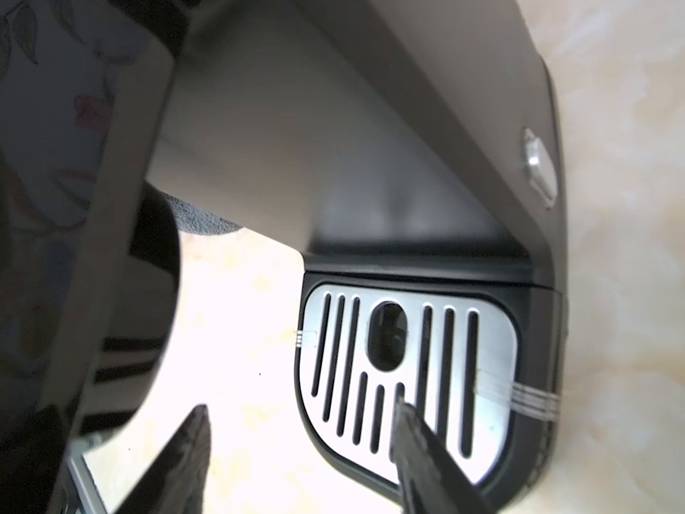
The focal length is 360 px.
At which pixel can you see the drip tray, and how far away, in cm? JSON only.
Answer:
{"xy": [454, 362], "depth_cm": 15.1}

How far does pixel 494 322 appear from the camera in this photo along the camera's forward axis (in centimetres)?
14.7

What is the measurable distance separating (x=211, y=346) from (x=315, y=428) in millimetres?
135

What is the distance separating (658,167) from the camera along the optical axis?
0.143 metres

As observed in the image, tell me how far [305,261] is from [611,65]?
0.161 metres

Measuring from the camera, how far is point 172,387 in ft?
0.984

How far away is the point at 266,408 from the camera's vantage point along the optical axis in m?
0.230

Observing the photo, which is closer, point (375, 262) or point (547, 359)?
point (547, 359)

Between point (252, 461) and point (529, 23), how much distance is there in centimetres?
27.6

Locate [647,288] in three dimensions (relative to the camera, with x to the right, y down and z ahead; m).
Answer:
(0.104, 0.009, 0.138)

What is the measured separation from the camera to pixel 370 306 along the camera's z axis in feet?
0.576

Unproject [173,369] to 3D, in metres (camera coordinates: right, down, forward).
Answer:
(-0.149, 0.090, 0.304)

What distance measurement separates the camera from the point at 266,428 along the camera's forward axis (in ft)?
0.742

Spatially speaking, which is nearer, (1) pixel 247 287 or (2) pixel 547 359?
(2) pixel 547 359

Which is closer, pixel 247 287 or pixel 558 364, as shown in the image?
pixel 558 364

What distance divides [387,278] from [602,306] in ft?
0.263

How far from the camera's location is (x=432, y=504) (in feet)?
0.254

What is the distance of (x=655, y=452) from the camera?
0.130 metres
